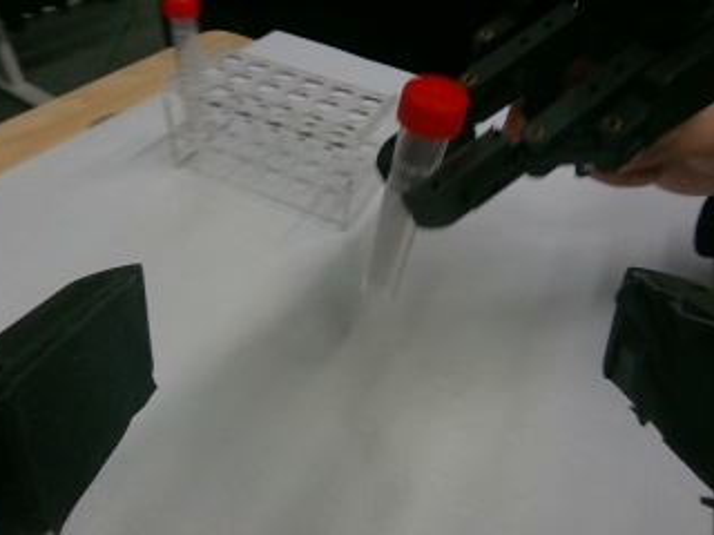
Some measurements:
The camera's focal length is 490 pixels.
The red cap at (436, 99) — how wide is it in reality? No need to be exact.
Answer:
2cm
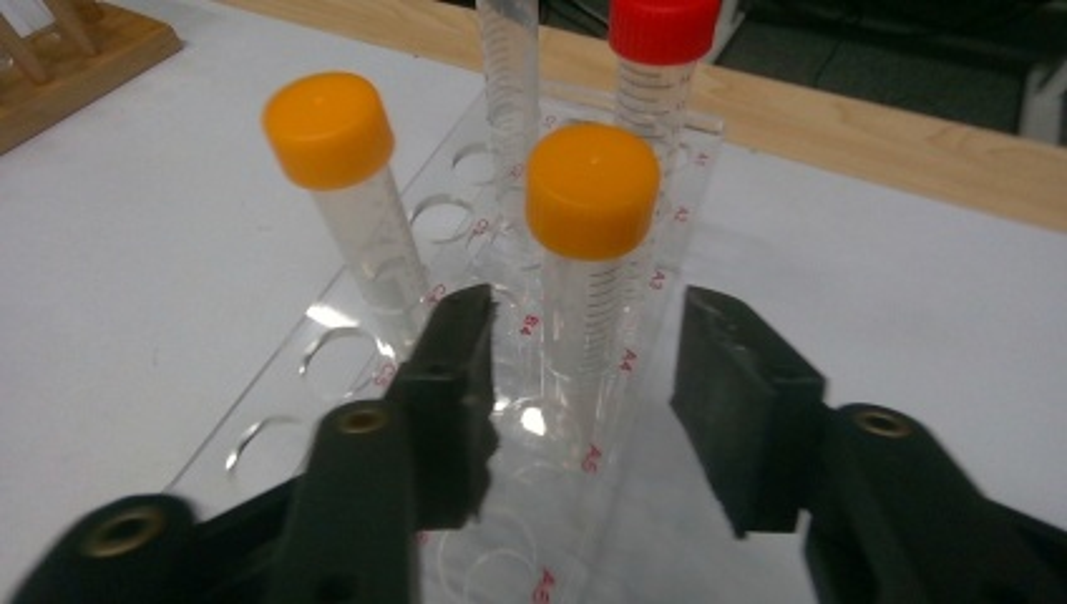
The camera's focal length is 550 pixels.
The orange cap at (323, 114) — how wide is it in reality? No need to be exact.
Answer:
2cm
